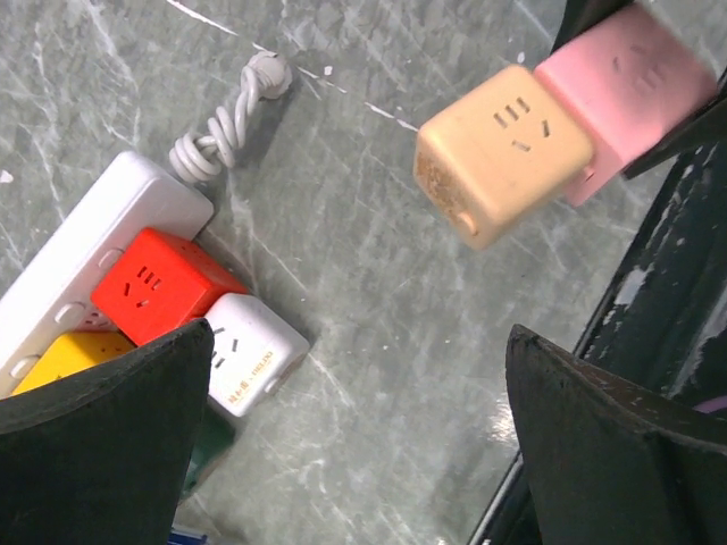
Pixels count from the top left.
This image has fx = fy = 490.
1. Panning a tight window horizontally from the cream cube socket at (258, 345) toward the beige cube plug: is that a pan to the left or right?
right
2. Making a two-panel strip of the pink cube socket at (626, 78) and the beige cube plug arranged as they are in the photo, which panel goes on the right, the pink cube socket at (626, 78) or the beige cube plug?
the pink cube socket
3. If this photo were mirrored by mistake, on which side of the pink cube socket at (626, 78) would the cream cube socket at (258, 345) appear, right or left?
right
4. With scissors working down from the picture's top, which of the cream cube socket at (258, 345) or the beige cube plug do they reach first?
the beige cube plug
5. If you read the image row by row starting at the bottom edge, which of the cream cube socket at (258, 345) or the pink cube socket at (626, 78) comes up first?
the cream cube socket
